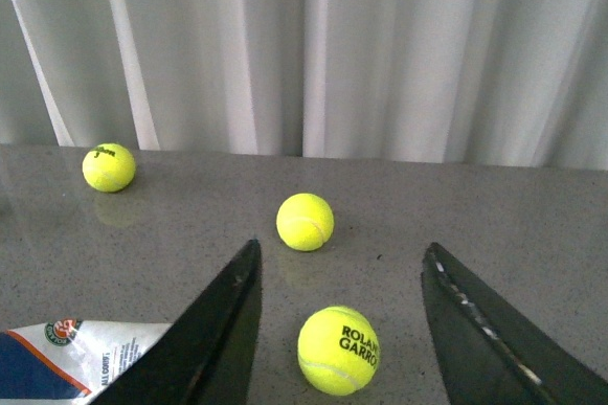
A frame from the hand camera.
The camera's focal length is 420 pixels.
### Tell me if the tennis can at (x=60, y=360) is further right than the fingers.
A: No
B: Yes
A

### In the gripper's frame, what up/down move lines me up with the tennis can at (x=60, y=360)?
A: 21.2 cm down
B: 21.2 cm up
A

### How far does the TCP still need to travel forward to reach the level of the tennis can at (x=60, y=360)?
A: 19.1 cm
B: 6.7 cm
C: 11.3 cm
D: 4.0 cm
C

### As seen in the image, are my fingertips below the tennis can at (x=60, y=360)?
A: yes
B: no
B

